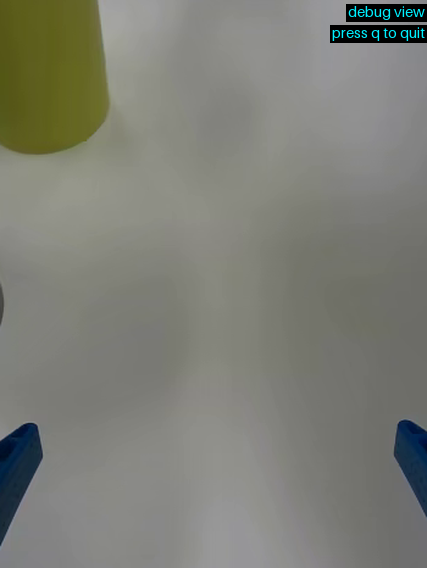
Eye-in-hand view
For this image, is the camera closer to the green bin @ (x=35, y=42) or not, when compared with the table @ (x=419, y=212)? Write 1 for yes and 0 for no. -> 1
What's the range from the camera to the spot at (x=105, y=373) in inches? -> 17.7 in or so.
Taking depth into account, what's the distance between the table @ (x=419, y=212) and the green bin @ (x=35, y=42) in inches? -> Straight line: 16.9 in.
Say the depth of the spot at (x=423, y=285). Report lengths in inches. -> I'd say 19.6 in.
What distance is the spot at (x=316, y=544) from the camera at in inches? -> Maybe 15.1 in.
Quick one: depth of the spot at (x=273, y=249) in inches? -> Somewhere near 20.3 in.
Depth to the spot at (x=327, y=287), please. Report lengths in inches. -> I'd estimate 19.5 in.
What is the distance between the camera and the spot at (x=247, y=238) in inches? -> I'd say 20.6 in.
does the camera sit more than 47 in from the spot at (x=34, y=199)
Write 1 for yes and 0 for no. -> 0
